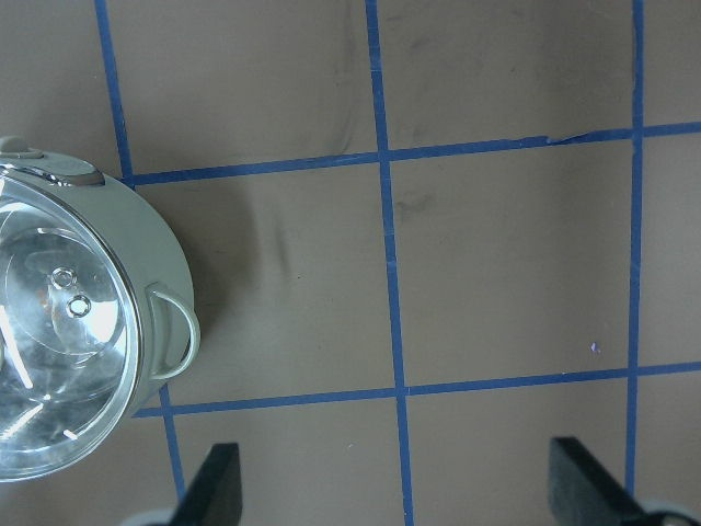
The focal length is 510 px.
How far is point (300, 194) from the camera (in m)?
0.483
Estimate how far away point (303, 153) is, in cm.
47.5
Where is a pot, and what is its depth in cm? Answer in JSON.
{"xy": [99, 320], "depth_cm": 45.7}
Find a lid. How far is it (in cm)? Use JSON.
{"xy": [69, 334], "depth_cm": 44.9}
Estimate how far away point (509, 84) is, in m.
0.461
